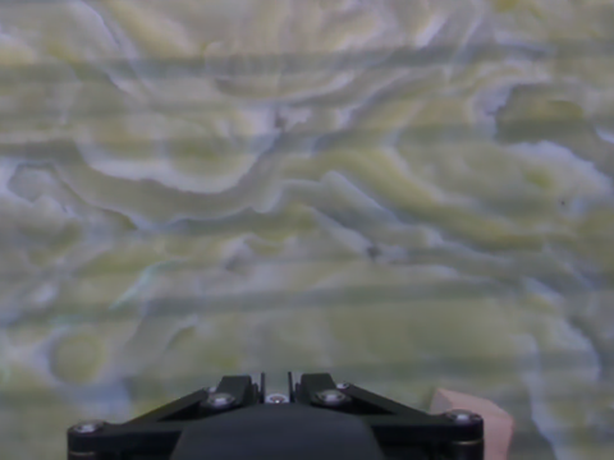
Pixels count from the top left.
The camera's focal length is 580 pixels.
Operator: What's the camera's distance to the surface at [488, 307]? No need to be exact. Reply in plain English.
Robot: It's about 297 millimetres away.
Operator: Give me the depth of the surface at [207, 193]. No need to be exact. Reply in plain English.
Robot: That's 284 millimetres.
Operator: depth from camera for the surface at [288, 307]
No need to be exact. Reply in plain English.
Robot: Maybe 289 millimetres.
